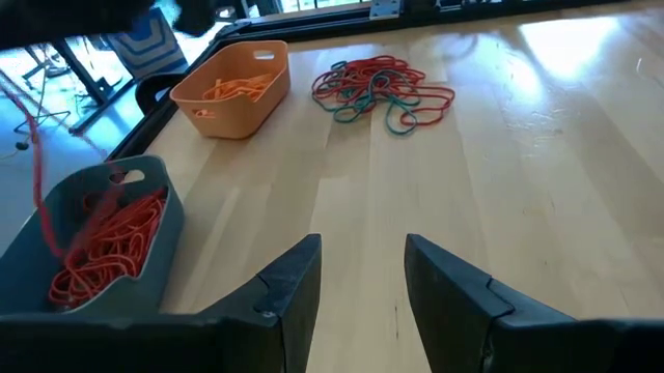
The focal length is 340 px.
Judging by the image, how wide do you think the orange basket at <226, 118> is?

around 160 mm

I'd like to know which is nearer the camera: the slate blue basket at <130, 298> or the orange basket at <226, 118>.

the slate blue basket

